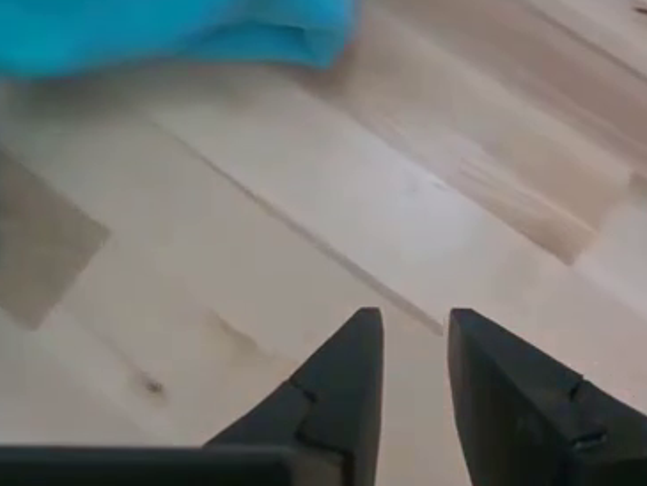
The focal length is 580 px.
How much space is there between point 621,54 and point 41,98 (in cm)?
22.8

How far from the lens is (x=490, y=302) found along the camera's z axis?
0.202 metres

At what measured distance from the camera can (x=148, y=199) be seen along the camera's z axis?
22.2cm

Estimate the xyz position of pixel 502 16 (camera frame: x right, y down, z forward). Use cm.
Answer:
(7.0, -8.9, 21.9)

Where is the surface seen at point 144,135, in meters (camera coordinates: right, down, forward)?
(-0.069, -0.042, 0.226)

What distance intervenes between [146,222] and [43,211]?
0.041 meters

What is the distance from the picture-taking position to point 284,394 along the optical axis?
7.1 centimetres

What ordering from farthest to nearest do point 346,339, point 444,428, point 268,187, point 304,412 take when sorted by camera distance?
point 268,187
point 444,428
point 346,339
point 304,412

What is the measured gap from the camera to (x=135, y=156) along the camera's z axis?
225 mm

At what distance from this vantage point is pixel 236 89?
226 mm

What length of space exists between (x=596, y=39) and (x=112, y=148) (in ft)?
0.631

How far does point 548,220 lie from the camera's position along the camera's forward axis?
205 mm

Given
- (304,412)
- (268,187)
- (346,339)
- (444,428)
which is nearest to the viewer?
(304,412)

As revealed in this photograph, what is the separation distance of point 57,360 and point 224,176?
0.090m

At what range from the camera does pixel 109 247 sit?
221 millimetres

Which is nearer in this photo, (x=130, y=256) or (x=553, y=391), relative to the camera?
(x=553, y=391)

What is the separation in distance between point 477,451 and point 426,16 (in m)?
0.183

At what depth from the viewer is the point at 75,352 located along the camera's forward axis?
0.215m

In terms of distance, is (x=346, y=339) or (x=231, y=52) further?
(x=231, y=52)

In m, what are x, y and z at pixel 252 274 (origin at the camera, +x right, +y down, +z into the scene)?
(-0.026, 0.011, 0.213)

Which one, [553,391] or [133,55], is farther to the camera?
[133,55]

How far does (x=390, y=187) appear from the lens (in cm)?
21.3

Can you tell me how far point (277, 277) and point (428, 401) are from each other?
6.9 cm
